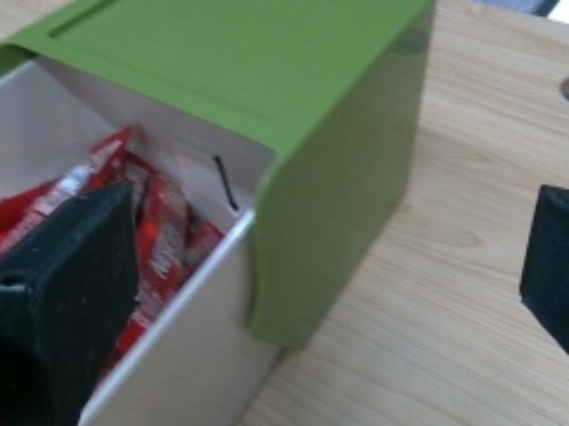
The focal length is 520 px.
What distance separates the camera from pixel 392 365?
0.240 meters

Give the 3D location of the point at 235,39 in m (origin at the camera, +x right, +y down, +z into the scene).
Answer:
(-0.019, -0.069, 0.200)

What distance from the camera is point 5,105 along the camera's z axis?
8.36 inches

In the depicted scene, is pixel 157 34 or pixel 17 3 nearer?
pixel 157 34

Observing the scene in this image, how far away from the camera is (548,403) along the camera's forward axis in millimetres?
225

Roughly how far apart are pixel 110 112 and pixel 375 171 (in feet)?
0.427

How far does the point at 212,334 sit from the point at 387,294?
0.410ft

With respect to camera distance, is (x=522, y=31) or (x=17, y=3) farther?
(x=17, y=3)

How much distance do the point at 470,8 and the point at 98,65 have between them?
36.5 centimetres

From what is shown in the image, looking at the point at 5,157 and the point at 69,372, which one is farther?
the point at 5,157

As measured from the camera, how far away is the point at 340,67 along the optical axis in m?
0.177

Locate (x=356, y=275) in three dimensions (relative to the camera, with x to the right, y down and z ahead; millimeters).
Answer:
(38, 33, 273)

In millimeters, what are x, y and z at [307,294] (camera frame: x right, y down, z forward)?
(9, 34, 217)

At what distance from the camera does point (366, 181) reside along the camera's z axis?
0.744 feet

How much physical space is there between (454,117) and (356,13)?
0.167 meters

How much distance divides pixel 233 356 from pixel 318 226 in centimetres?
5.7

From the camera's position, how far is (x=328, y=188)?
189mm

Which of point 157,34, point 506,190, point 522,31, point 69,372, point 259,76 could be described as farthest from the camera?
point 522,31

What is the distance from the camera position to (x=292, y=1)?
218 millimetres

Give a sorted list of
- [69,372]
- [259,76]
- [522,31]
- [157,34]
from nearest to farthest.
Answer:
1. [69,372]
2. [259,76]
3. [157,34]
4. [522,31]

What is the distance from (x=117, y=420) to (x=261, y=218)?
6.5cm

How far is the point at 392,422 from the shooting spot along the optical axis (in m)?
0.224

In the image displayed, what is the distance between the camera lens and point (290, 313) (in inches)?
8.21
